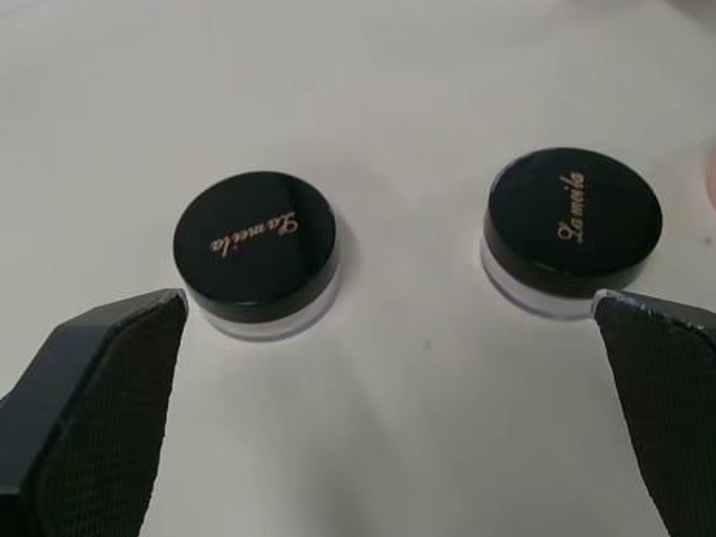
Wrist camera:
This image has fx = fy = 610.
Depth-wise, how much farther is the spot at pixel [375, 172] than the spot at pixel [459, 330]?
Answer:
Close to 3.9 cm.
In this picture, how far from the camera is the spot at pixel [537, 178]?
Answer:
Around 19.8 cm.
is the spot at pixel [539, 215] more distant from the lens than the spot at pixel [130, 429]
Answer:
Yes
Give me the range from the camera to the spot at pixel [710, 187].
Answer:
Close to 22.2 cm.
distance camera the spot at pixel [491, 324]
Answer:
The spot at pixel [491, 324] sits about 20.0 cm away.
